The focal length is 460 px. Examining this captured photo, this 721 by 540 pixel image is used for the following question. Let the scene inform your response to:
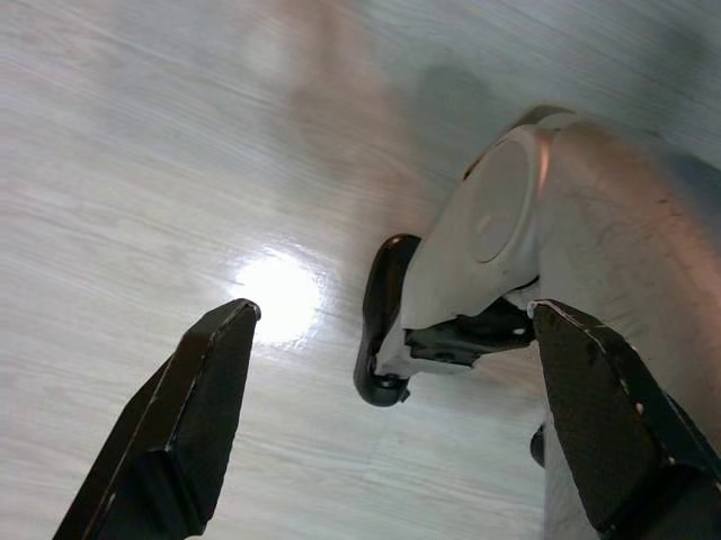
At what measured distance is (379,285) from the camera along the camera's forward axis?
1.621ft

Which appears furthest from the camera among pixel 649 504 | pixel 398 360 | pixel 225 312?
pixel 398 360

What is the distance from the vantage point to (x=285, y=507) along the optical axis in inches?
22.26

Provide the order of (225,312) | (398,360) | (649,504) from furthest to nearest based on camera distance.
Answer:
(398,360)
(225,312)
(649,504)

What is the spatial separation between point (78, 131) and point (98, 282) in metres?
0.15

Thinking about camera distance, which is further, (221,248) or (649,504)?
(221,248)

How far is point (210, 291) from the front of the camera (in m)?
0.48

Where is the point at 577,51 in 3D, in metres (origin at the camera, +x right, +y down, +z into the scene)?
(0.218, -0.223, 0.471)

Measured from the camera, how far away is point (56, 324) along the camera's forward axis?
18.46 inches

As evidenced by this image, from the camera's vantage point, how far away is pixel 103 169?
1.444 ft

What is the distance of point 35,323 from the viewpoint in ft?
1.53

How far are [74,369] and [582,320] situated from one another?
535 millimetres

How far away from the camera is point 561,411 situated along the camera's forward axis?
0.317 ft

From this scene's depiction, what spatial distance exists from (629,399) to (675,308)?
0.162 ft

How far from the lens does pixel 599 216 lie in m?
0.14

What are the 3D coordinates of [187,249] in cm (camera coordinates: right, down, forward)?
(-18.3, -1.8, 46.8)

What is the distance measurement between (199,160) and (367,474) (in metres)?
0.42

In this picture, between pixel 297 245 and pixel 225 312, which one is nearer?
pixel 225 312

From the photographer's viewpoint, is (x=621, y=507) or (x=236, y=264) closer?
(x=621, y=507)

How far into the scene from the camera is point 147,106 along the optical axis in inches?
17.05

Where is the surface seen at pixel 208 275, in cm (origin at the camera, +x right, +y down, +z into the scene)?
(-16.5, 0.9, 47.9)

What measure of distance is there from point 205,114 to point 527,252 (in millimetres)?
368

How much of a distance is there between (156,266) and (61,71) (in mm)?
197
